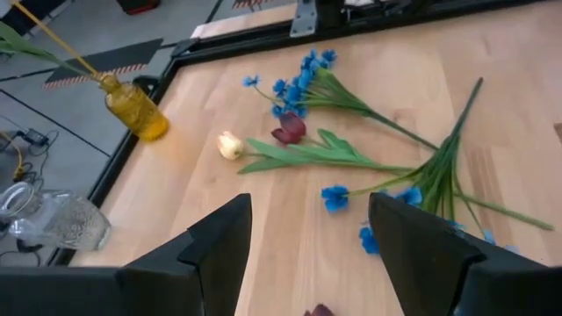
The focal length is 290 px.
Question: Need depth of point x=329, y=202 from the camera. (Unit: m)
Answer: Depth: 0.333 metres.

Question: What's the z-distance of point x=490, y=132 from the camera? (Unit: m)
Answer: Maybe 0.340 metres.

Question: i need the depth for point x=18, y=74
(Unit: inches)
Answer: I'd say 140.8 inches.

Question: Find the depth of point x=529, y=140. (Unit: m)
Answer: It's roughly 0.319 metres from the lens.

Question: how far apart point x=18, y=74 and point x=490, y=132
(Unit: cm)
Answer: ~495.7 centimetres

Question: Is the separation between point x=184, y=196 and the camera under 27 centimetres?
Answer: No.

